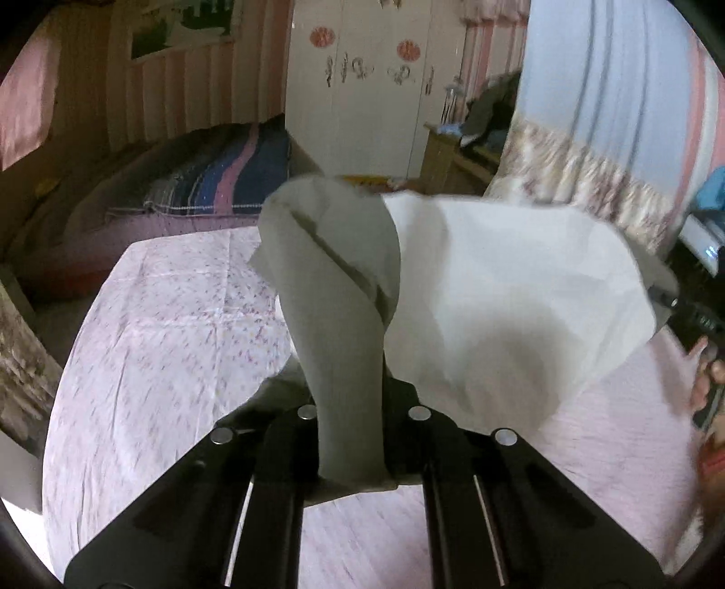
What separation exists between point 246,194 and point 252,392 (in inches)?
41.67

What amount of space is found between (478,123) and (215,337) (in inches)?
68.74

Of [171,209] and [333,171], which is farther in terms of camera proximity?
[333,171]

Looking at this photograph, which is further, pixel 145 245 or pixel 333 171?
pixel 333 171

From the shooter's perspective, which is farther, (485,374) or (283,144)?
(283,144)

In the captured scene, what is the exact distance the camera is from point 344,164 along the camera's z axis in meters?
2.44

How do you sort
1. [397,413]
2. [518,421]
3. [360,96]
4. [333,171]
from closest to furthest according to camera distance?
[397,413]
[518,421]
[360,96]
[333,171]

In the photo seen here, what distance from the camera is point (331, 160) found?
238.2cm

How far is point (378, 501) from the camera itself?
0.16 meters

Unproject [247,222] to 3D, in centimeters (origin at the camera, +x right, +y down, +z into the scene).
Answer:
(-49.8, -29.1, 110.1)

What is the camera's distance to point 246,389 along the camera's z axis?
0.21 meters

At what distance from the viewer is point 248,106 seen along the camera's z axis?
225.7 centimetres

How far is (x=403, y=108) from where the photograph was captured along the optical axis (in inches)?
85.45

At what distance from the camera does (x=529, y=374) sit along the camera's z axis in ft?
0.59

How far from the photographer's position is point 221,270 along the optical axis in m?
0.32

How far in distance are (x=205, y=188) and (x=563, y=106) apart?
4.198 ft

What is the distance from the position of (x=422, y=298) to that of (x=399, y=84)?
259.2cm

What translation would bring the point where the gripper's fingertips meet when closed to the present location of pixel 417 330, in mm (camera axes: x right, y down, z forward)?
(37, -7, 58)

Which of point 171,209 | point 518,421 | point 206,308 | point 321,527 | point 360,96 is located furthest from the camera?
point 360,96

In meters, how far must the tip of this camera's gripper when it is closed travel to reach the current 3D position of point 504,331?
0.12

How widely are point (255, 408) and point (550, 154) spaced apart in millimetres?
650

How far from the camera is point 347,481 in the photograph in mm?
64

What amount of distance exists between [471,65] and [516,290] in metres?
2.83

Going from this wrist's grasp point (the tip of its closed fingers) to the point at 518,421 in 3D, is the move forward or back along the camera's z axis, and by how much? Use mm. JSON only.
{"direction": "forward", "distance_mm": 33}

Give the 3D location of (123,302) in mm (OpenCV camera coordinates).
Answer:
(-306, 15, 258)

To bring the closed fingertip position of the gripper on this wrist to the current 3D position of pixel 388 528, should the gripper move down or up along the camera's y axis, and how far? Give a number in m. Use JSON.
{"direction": "down", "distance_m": 0.129}

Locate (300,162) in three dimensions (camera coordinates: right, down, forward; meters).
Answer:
(-0.579, -1.165, 2.323)
